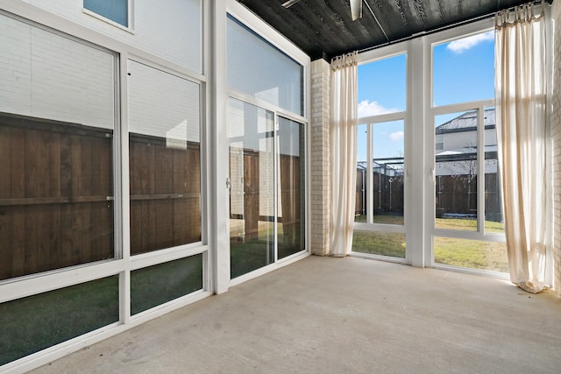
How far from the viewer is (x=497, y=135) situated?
131 inches

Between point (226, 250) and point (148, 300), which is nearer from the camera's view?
point (148, 300)

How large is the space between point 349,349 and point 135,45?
284 cm

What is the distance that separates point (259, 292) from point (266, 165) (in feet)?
5.24

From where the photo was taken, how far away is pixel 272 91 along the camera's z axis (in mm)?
3869

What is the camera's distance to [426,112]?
12.8 feet

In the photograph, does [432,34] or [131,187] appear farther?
[432,34]

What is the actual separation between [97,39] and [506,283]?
183 inches

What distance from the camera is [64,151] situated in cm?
194

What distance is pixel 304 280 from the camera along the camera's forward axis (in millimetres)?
3402

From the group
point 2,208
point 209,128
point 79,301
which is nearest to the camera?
point 2,208

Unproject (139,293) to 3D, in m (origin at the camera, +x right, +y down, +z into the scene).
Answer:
(-1.19, 0.90, 2.40)

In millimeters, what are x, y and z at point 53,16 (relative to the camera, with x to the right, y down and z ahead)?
(-1474, -1108, 1847)

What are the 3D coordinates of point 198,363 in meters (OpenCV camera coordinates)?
(-0.52, 1.12, 1.81)

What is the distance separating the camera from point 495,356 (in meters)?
1.87

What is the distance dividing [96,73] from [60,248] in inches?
50.5

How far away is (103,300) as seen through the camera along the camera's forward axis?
7.18 feet

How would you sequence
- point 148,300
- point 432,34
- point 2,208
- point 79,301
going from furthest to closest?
point 432,34
point 148,300
point 79,301
point 2,208

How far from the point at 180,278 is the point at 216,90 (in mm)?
1910

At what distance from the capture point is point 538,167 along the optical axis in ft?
10.2

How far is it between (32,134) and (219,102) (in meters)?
1.59

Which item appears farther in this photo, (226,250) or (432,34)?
(432,34)

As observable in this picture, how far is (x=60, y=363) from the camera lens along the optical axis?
1.83 m
